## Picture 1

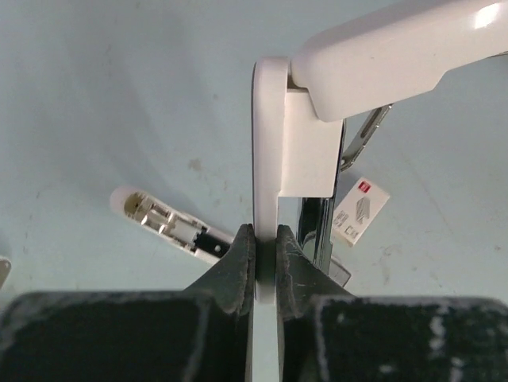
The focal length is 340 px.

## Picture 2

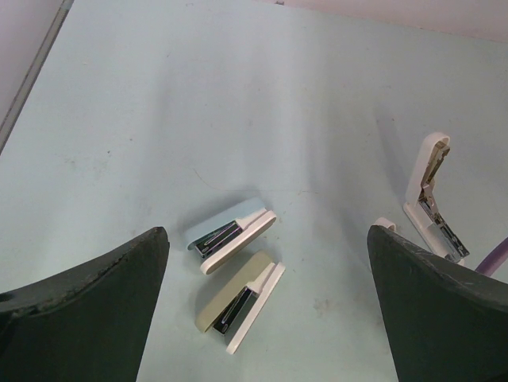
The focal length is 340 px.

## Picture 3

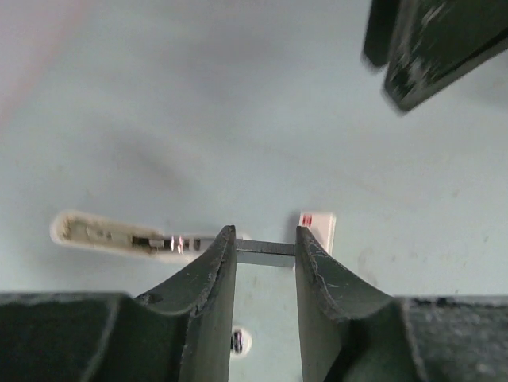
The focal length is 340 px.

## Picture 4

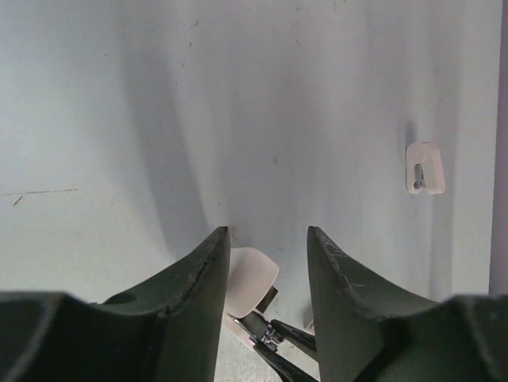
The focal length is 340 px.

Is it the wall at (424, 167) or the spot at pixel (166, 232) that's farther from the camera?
the wall at (424, 167)

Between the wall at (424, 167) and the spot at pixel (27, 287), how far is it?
around 15.9 inches

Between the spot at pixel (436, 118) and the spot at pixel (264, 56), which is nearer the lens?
the spot at pixel (264, 56)

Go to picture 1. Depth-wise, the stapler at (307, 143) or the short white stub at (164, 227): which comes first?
the stapler

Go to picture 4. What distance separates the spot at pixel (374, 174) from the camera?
around 15.0 inches

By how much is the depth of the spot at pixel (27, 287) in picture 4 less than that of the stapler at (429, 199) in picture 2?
8.7 inches

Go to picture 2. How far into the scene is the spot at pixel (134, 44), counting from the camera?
around 21.1 inches

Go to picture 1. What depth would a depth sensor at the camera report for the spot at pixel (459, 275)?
around 11.1 inches

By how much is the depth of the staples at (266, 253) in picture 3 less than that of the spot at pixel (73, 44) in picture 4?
1.9 inches

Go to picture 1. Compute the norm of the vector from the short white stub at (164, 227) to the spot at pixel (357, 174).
around 6.9 inches

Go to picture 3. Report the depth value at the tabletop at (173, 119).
around 17.2 inches

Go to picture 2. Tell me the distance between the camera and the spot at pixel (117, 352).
around 4.0 inches

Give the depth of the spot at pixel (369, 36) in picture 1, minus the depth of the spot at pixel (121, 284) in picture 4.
-5.2 inches

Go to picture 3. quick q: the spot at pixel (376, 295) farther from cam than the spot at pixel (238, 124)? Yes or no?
no

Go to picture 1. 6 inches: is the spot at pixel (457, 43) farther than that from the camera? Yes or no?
no

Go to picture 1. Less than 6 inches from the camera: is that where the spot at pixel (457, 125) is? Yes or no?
no

